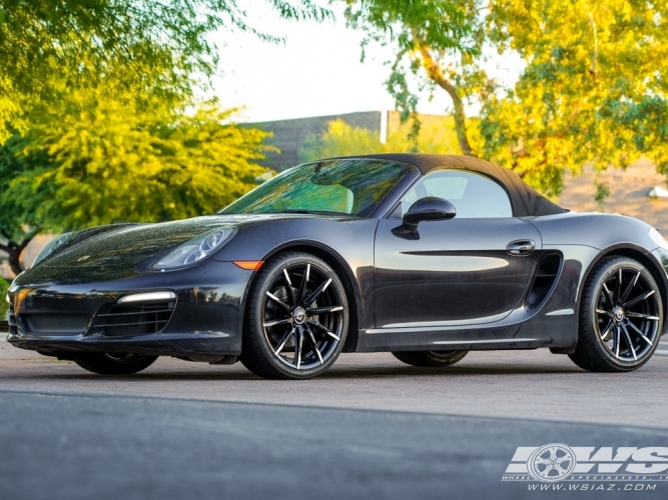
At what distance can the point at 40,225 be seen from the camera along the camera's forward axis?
133 ft

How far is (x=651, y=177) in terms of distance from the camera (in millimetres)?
48017

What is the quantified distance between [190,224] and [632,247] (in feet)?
10.5

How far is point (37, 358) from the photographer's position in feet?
35.6

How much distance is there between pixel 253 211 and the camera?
841 centimetres

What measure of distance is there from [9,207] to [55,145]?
7.19 m

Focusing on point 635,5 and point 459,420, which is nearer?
point 459,420

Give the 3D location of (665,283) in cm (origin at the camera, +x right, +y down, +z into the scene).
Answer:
(237, 24, 919)

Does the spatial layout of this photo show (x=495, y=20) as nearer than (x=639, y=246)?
No

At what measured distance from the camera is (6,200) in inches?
1569

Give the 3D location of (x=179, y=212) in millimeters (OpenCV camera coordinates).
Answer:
(-4577, -1115, 38099)

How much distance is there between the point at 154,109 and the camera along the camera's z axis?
1583 cm

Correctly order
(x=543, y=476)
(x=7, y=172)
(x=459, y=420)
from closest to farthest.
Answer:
(x=543, y=476) < (x=459, y=420) < (x=7, y=172)

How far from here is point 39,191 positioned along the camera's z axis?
129 ft

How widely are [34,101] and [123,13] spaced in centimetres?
245

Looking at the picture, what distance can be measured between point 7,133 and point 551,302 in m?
13.6

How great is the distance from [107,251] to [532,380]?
2.78 meters

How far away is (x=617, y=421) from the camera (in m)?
5.17

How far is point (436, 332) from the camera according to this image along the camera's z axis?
316 inches

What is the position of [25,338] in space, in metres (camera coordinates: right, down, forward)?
(-1.81, 0.52, 7.54)

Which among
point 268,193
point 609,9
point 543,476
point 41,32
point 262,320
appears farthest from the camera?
point 609,9

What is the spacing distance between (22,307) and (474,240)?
9.31 ft
